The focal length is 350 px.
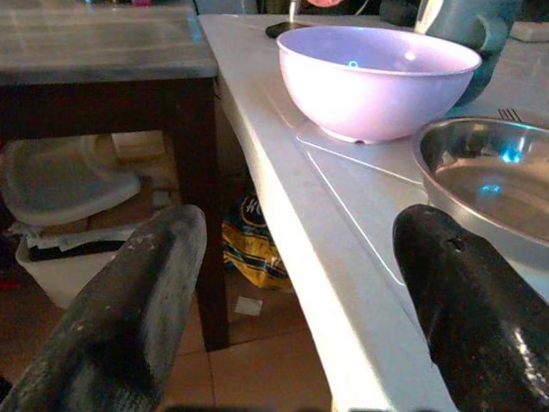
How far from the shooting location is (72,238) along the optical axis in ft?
2.47

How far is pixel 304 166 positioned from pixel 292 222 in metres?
0.05

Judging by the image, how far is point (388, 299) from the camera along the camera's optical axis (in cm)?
15.6

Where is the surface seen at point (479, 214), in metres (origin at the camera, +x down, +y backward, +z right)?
(0.004, -0.158, 0.093)

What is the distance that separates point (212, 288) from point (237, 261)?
16.3 cm

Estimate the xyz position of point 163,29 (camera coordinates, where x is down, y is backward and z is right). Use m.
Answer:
(-0.261, -0.517, -0.164)

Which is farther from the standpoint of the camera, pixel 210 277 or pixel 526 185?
pixel 210 277

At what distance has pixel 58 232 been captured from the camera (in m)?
0.75

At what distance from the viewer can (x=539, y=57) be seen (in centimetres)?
53.7

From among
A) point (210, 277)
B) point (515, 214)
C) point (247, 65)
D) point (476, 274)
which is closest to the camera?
point (476, 274)

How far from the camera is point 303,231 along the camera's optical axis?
0.19 metres

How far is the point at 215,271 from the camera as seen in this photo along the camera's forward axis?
2.228 ft

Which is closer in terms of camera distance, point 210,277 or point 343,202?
point 343,202

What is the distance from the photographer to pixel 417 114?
23.2 centimetres

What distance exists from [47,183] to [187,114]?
0.58 meters

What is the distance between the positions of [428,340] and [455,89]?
0.20 metres

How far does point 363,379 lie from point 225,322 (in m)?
0.68

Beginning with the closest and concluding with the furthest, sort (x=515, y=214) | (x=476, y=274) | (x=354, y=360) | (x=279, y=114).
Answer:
(x=476, y=274), (x=354, y=360), (x=515, y=214), (x=279, y=114)

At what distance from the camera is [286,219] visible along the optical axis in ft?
0.71

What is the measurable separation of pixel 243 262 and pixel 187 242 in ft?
2.58

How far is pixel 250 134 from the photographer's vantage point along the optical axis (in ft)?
0.95

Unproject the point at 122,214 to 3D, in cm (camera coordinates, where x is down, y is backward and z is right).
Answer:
(2.0, -81.2, -34.9)

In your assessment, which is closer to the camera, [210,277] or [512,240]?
[512,240]
